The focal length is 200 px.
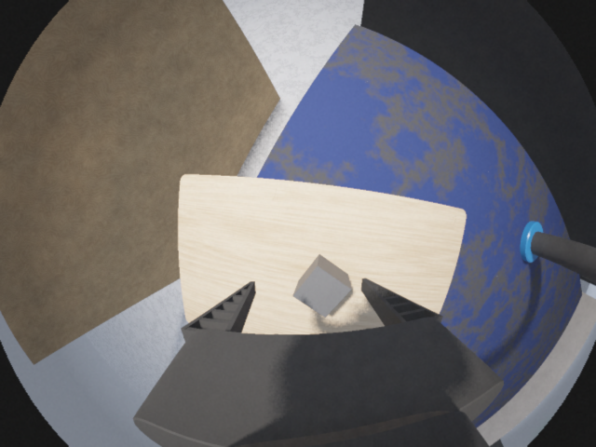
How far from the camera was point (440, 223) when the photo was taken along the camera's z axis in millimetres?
259

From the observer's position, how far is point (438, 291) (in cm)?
27.1

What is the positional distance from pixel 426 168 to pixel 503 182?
0.625ft

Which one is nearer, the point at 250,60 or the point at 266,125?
the point at 250,60

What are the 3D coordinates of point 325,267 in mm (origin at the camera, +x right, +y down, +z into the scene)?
(36, 57, 253)

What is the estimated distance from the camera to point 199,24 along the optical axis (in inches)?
10.18

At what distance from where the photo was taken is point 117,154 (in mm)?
302

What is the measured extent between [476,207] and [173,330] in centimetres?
185.0

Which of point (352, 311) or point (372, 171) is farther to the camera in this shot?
point (352, 311)

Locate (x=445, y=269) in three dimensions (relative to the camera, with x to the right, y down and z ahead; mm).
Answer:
(249, 78, 265)

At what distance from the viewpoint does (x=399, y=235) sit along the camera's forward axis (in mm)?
272

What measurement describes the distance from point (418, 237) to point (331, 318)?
0.636 feet

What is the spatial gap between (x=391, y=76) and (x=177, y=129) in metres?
0.536

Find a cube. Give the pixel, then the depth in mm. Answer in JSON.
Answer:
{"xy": [322, 286], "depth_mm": 242}

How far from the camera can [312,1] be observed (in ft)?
2.416

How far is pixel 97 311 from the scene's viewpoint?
1.211 ft

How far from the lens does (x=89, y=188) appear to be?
26.2cm

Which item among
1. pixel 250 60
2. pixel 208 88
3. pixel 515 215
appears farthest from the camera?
pixel 250 60
